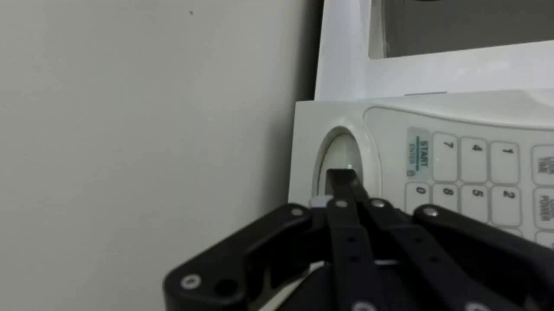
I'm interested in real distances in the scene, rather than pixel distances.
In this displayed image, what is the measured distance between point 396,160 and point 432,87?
5.1 centimetres

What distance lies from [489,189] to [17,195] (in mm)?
172

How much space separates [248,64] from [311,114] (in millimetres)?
47

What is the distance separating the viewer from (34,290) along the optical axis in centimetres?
7.9

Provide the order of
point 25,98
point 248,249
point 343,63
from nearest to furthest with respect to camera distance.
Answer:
point 25,98 → point 248,249 → point 343,63

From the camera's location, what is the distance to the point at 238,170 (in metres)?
0.17

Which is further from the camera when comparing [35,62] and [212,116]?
[212,116]

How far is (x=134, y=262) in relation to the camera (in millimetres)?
108

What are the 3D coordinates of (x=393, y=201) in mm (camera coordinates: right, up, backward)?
(57, -22, -158)

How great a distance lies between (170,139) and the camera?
0.12 meters

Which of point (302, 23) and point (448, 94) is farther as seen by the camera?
point (302, 23)

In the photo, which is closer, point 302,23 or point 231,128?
point 231,128

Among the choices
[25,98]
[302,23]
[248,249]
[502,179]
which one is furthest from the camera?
[302,23]

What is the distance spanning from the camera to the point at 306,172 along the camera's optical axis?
0.18 meters

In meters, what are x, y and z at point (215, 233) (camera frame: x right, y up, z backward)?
(-0.030, -0.037, -0.151)

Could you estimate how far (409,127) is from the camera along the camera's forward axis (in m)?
0.16

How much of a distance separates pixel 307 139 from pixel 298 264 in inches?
3.22

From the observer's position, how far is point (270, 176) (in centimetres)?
20.6

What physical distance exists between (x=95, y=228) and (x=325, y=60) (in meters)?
0.18

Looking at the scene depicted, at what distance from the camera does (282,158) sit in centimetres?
22.2

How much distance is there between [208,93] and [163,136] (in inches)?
1.34

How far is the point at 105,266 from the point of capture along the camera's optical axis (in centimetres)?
9.7

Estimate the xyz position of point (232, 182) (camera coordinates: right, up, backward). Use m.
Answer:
(-0.024, -0.013, -0.163)
